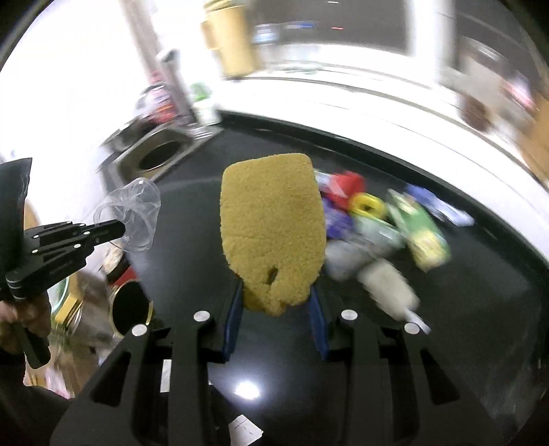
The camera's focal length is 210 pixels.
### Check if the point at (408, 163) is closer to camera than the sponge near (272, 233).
No

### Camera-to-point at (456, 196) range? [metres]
It's about 0.299 m away.

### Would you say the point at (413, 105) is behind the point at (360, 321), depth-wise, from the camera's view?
Yes

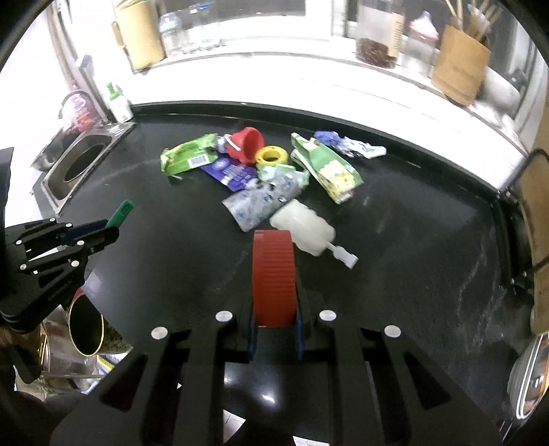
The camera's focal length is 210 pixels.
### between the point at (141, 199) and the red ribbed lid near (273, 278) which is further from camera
That's the point at (141, 199).

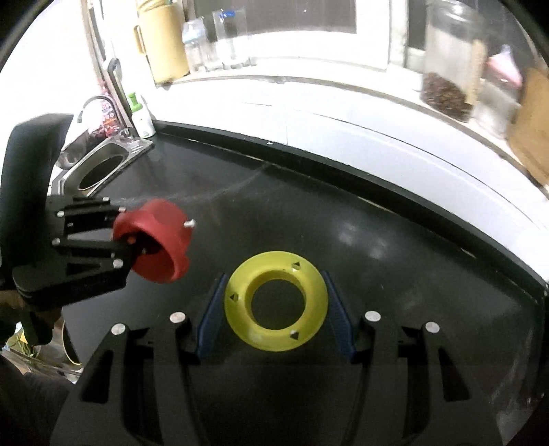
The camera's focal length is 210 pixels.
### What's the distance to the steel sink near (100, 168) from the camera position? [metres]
0.613 m from the camera.

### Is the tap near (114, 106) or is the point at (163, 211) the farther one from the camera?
The more distant is the tap near (114, 106).

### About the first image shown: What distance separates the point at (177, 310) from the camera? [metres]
It's 0.299 m away.

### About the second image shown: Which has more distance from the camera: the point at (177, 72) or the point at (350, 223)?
The point at (177, 72) is further.

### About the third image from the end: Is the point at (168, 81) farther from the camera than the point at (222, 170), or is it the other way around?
The point at (168, 81) is further.

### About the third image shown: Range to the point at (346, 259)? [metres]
Somewhere near 0.259 m.

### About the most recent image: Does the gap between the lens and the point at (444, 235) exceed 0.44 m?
No

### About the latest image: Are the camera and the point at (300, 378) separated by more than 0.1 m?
Yes

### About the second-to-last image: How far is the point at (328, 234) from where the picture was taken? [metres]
Somewhere near 0.264 m.

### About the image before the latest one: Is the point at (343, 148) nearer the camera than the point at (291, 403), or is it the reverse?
The point at (291, 403) is nearer the lens.

